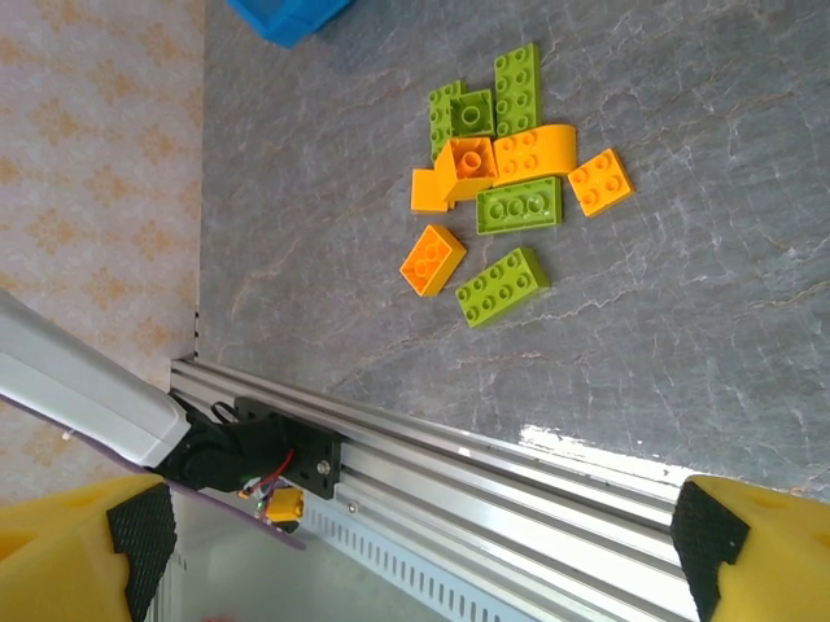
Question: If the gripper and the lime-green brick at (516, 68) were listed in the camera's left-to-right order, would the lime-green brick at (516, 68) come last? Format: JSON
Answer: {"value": "yes"}

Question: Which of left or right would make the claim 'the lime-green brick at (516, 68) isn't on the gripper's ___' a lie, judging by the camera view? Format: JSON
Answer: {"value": "right"}

